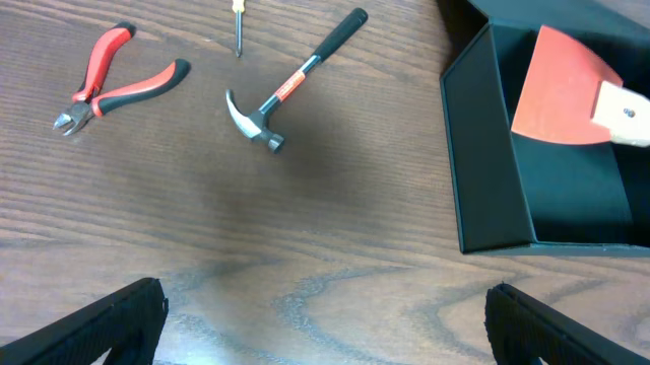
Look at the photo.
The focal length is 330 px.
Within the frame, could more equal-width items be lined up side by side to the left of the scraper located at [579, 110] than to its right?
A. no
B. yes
B
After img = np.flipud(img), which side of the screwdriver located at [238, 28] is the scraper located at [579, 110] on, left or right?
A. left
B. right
B
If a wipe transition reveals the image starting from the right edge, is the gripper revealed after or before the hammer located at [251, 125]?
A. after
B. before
B
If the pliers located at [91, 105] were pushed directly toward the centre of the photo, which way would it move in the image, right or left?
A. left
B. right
B
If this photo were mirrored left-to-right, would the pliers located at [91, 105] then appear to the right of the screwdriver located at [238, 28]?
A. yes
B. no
A
